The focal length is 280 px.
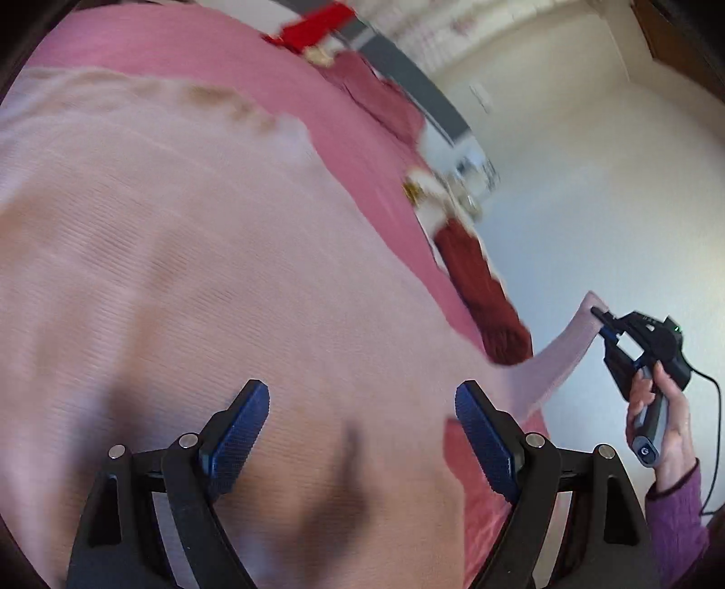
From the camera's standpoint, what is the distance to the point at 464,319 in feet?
1.654

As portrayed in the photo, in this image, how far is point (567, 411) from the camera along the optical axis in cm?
102.4

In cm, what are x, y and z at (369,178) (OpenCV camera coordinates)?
(1.7, -28.2, 55.8)

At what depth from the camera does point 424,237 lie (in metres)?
0.594

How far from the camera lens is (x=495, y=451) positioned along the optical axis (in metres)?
0.071

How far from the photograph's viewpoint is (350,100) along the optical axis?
1.061 metres

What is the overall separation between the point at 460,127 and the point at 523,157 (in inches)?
24.32

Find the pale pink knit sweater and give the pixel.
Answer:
(181, 272)

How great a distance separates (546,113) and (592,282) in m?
1.453

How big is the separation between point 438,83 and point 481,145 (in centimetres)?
58.5

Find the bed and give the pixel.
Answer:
(363, 150)

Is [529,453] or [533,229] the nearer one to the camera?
[529,453]

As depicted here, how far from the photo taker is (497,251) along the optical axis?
1.713m

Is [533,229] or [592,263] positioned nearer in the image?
[592,263]

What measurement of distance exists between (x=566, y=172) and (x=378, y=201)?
178.9 cm

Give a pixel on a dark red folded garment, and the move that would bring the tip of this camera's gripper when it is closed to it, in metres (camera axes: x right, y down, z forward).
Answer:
[480, 295], offset (0.252, -0.064, 0.424)

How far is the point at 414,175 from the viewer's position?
726mm

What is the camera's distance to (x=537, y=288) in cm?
140.6

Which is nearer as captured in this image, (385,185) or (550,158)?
(385,185)

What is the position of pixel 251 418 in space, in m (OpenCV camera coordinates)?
(-0.040, 0.039, 0.089)
